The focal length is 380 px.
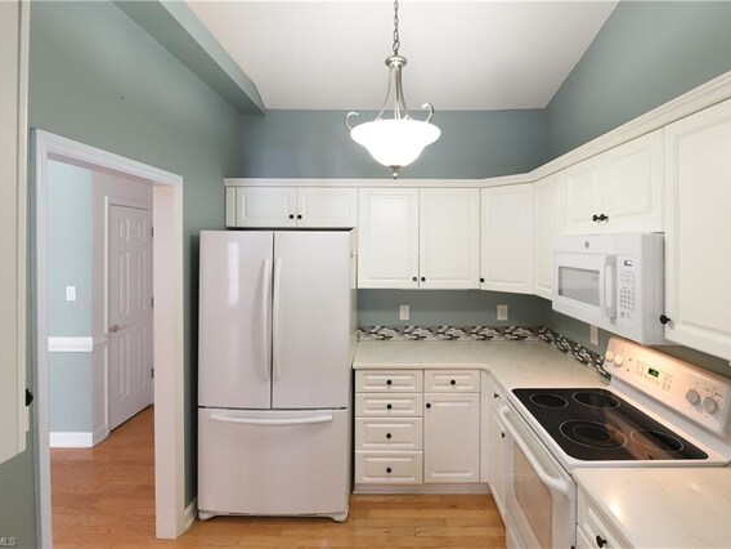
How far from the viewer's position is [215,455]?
2.34m

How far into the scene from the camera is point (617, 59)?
202 cm

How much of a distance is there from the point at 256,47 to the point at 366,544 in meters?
2.97

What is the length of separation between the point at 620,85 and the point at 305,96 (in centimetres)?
205

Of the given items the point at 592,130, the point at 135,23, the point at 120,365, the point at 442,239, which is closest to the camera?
the point at 135,23

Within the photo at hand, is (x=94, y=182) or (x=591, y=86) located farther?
(x=94, y=182)

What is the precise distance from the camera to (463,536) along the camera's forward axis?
2.20 m

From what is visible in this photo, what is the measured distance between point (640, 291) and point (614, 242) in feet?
0.77

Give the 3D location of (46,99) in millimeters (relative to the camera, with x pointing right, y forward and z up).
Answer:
(-1100, 1349, 603)

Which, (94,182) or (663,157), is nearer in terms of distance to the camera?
(663,157)

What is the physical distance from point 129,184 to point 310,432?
292cm

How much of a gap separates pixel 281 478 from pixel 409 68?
106 inches

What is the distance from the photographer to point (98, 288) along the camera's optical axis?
3290mm

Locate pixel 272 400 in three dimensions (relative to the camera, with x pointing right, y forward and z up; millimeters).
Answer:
(-556, 2303, -750)

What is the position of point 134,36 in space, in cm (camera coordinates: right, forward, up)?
(-107, 181, 110)

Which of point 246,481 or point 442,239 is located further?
point 442,239

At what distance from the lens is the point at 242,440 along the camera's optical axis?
2317 mm

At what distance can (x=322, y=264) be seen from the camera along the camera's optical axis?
2.30m

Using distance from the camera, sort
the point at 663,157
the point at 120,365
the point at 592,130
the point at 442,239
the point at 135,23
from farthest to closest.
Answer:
the point at 120,365 > the point at 442,239 > the point at 592,130 > the point at 135,23 > the point at 663,157

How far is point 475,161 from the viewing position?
3.14m

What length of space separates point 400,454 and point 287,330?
3.68 feet

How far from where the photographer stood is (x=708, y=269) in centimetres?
113

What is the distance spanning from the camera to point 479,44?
2227 mm
